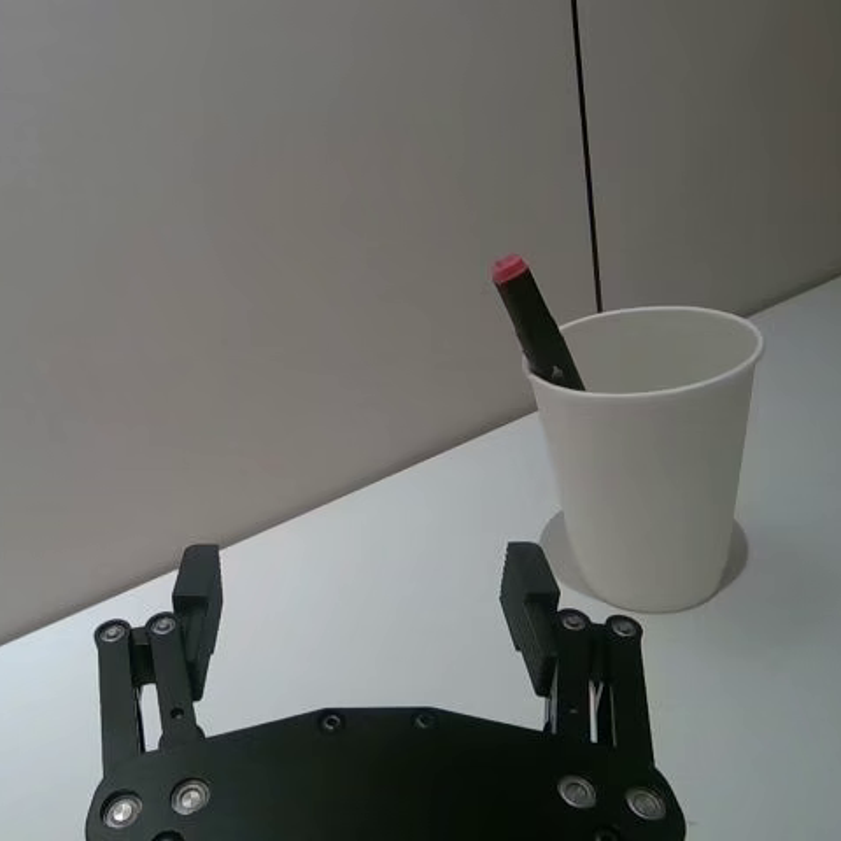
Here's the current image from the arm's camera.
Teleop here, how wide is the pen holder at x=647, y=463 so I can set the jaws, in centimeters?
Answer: Approximately 7.3 cm.
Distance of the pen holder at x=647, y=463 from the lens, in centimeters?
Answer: Approximately 25.2 cm.
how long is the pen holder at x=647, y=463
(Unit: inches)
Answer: Approximately 5.2 in.
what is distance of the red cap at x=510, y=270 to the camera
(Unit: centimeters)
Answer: Approximately 25.4 cm.
